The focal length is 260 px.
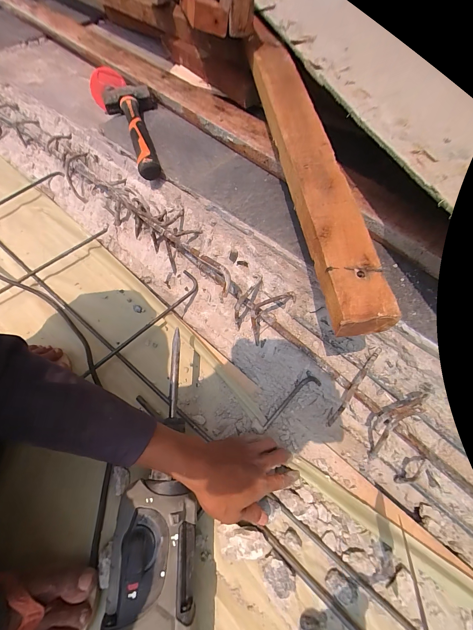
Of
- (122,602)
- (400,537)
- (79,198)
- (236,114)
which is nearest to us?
(122,602)

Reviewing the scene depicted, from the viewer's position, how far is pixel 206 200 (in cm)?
45.9

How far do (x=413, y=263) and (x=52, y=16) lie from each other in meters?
1.019

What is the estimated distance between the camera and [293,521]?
1.124 feet

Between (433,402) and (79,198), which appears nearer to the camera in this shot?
(433,402)

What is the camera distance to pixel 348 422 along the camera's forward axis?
16.45 inches

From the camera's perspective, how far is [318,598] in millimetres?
311

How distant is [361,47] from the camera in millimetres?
373

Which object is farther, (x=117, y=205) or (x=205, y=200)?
(x=117, y=205)

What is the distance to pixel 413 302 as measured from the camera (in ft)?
1.137

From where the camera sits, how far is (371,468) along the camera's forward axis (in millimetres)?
402

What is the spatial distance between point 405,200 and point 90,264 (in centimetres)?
57.5

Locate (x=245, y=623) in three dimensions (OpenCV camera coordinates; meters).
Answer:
(0.011, 0.351, 0.300)

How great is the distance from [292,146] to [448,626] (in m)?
0.583

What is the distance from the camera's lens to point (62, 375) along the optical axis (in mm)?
247

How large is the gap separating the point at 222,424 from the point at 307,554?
7.33 inches

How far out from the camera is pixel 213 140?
542 mm

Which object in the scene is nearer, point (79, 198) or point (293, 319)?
point (293, 319)

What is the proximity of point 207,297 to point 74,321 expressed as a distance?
24.7 centimetres

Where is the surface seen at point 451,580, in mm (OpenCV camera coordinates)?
(248, 307, 305)

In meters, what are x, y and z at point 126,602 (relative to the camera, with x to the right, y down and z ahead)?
(-0.103, 0.272, 0.249)

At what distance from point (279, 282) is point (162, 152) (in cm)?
35.2

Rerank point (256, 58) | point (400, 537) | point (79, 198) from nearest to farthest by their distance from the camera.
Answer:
1. point (400, 537)
2. point (256, 58)
3. point (79, 198)
